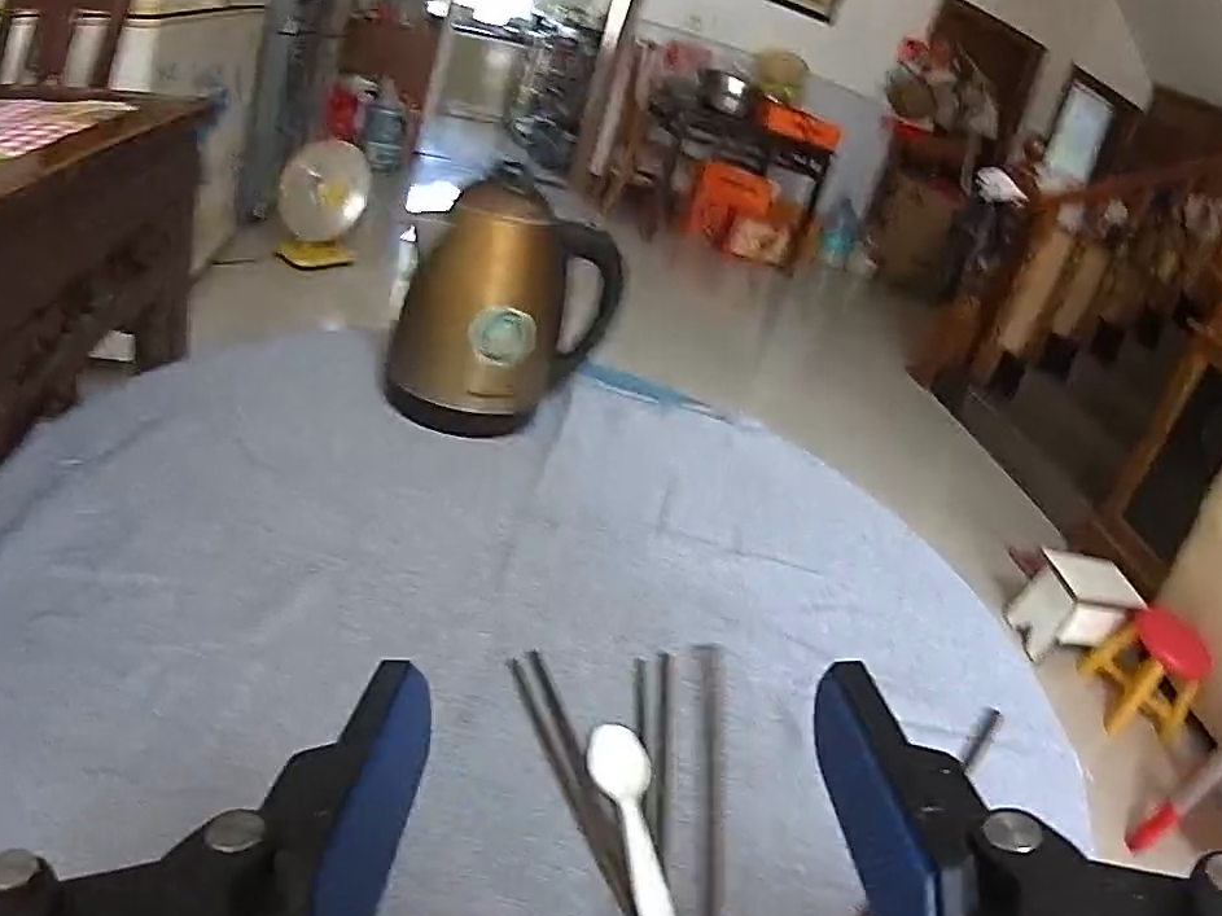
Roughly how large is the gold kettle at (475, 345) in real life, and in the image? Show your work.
True size ~ 22.0 cm
Edges: (422, 425), (562, 218)
Size in pixels = sqrt((562 - 422)**2 + (425 - 218)**2) = 250 px
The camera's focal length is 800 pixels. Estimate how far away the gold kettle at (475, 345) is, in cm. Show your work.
Depth = focal length * true size / size in pixels = 800 * 22.0 / 250 = 70.4 cm
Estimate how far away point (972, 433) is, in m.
2.968
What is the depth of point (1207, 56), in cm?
361.0
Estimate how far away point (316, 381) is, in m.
0.702
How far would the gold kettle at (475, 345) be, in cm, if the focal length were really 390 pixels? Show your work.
Depth = focal length * true size / size in pixels = 390 * 22.0 / 250 = 34.3 cm
